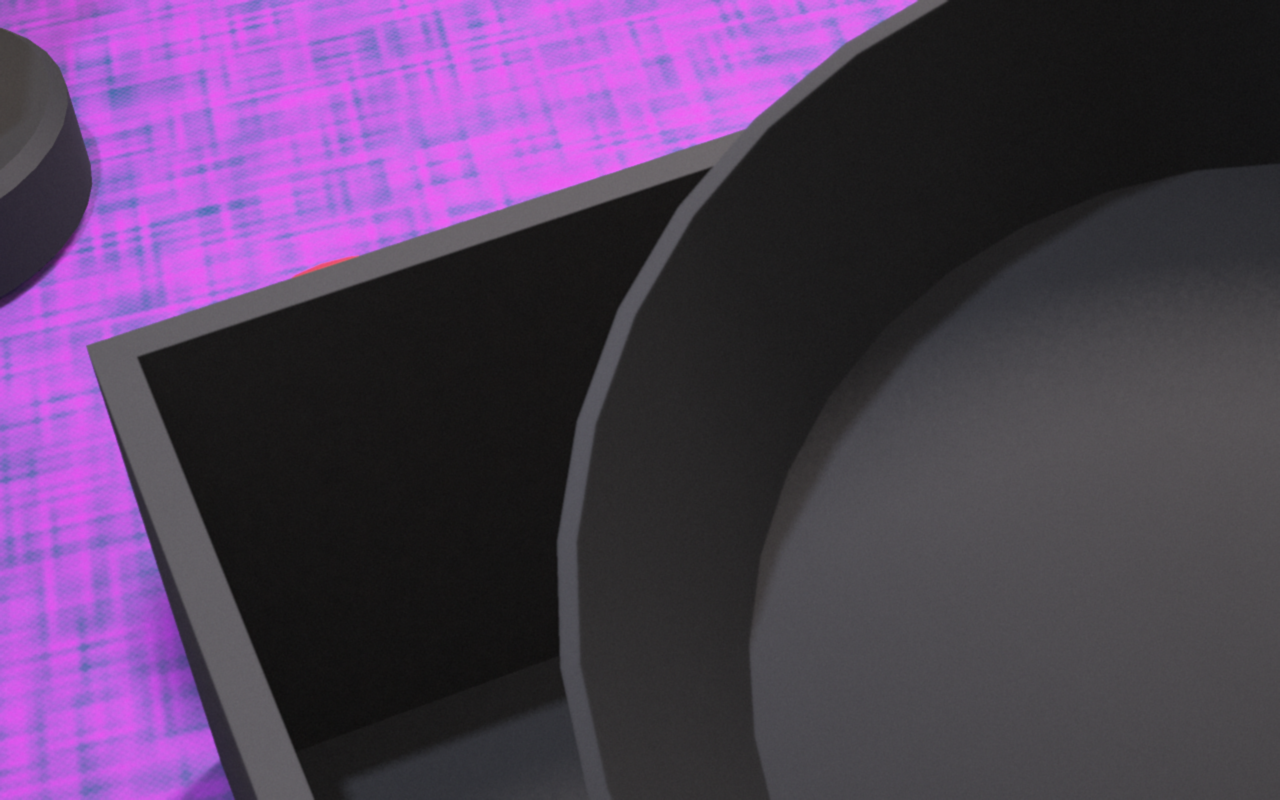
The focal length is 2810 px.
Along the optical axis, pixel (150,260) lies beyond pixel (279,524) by 18.0 cm.
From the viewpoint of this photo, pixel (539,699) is 61.0 cm away.
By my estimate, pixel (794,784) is 45.5 cm from the camera.
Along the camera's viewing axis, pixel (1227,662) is 45.7 cm out.
